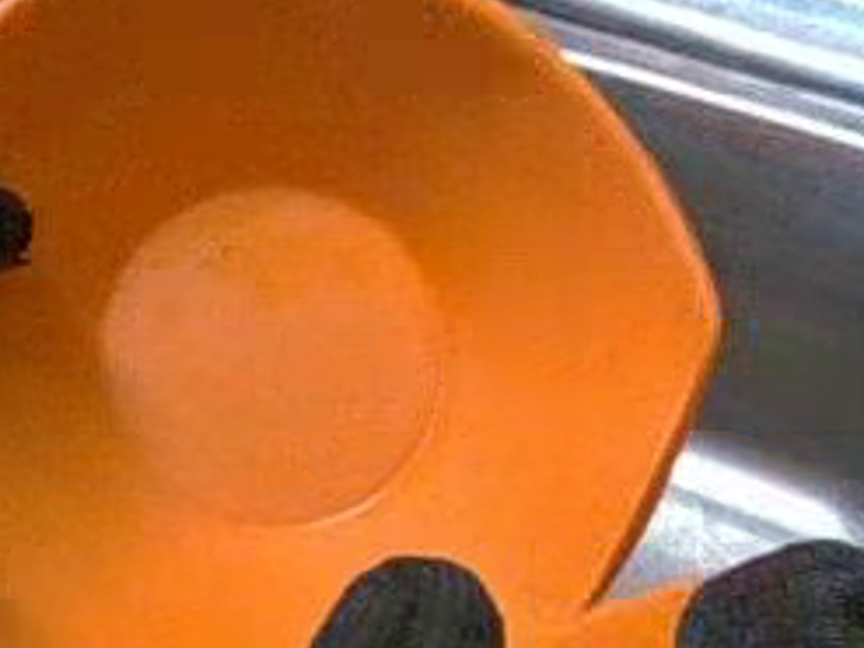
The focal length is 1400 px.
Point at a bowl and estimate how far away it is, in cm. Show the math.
Pixel: (239, 348)
Opposite edges: (36, 229), (639, 531)
Size in the image = √((639 - 36)² + (531 - 229)²) = 674 px
Actual size ≈ 16.1 cm
Distance from the camera = focal length · actual size / size in the image = 1400 · 16.1 / 674 = 33.4 cm
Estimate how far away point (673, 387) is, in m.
0.326
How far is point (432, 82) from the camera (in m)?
0.330
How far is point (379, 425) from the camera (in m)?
0.362
